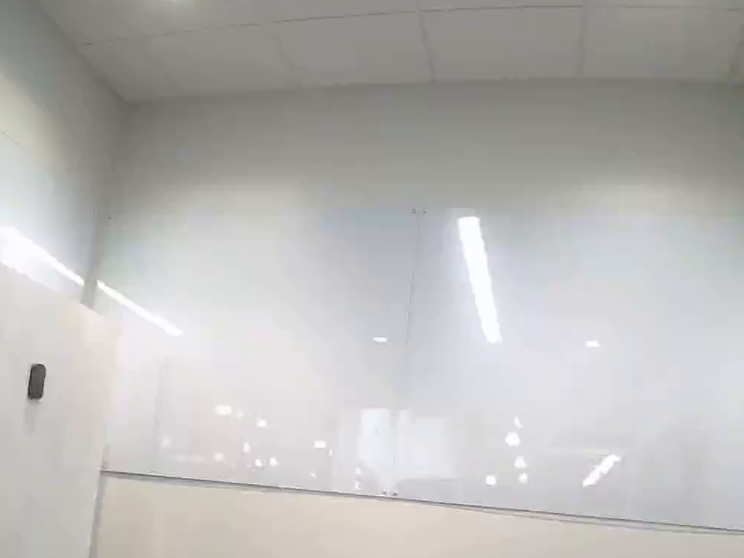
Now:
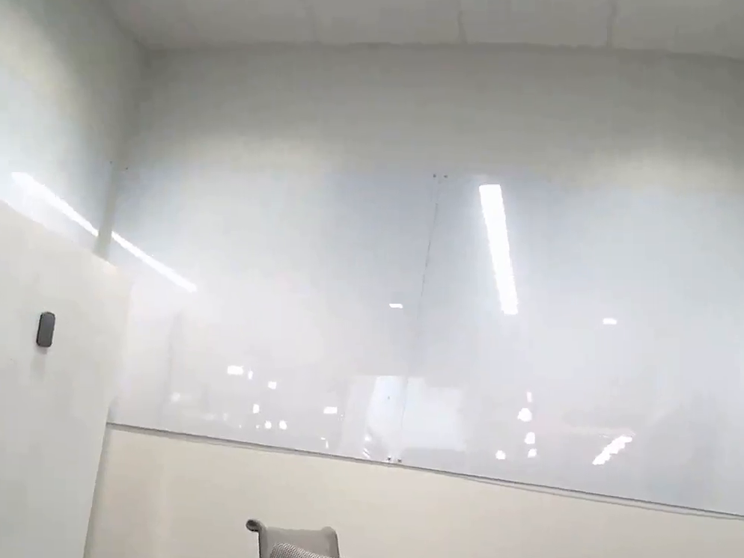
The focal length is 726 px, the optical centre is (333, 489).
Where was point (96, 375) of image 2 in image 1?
[88, 424]
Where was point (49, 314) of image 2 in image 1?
[39, 366]
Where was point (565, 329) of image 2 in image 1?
[551, 355]
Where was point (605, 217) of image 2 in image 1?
[583, 243]
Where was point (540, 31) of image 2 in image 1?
[509, 65]
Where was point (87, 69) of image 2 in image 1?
[67, 122]
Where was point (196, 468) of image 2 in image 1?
[192, 511]
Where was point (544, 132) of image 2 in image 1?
[519, 164]
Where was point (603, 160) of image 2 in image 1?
[579, 188]
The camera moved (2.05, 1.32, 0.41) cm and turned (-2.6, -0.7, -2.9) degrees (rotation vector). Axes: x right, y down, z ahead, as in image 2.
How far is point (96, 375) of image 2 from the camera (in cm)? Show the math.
Same point in image 1: (88, 424)
Lens distortion: small
With the camera's turn undone = (88, 424) rotated by (2.6, 0.7, 2.9) degrees = (101, 379)
Disparity in x = 101 - 96 = 5 px, too small to triangulate
Depth by eye ≈ 293.4 cm
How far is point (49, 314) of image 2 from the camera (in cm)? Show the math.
Same point in image 1: (39, 366)
Lens distortion: small
With the camera's turn undone = (39, 366) rotated by (2.6, 0.7, 2.9) degrees = (54, 318)
Disparity in x = 54 - 49 = 5 px, too small to triangulate
Depth by eye ≈ 262.2 cm
